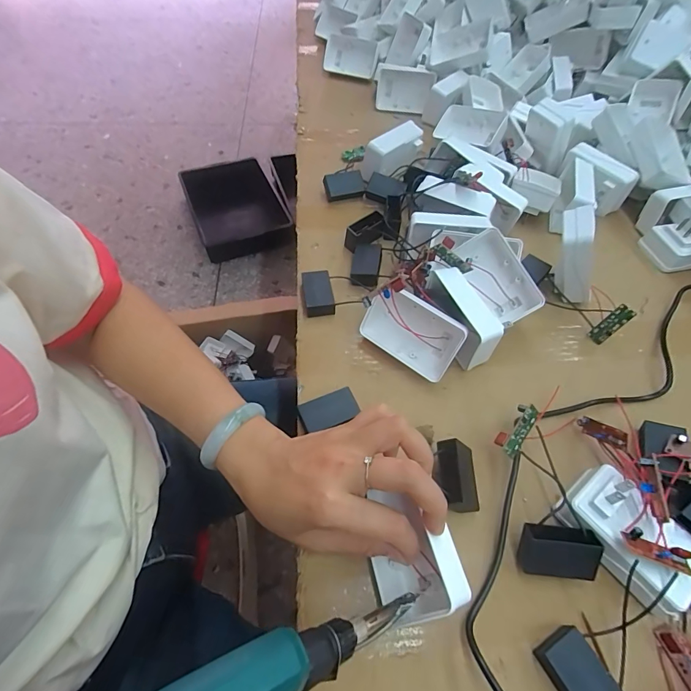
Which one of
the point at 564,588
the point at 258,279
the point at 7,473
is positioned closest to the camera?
the point at 7,473

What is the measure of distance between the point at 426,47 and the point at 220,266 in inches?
40.09

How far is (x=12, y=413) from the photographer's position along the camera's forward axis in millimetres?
196

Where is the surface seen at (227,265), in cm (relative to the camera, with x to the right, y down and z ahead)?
(-43.4, -29.4, 146.2)

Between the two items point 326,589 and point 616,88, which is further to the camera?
point 616,88

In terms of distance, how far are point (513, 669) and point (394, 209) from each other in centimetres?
43.9

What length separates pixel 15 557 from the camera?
0.714ft

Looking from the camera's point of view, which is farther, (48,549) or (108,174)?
(108,174)

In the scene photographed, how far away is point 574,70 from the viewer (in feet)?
2.180

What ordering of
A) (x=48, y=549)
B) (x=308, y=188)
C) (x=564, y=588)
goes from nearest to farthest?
(x=48, y=549) < (x=564, y=588) < (x=308, y=188)

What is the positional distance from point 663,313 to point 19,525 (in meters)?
0.575

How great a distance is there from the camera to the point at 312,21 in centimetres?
84.2

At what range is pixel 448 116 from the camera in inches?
22.32

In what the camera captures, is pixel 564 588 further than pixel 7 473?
Yes

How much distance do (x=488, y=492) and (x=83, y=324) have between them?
0.344m

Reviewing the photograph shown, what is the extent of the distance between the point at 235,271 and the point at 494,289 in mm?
1220

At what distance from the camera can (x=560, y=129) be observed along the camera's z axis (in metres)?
0.495

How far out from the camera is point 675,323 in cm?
40.8

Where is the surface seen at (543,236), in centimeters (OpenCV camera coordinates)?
(24.9, -13.7, 49.3)

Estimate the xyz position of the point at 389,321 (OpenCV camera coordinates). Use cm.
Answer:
(4.3, -2.3, 38.2)

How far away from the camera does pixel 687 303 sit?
0.427 metres

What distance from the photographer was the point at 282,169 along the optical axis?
167.9 cm

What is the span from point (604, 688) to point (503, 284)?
0.306 meters
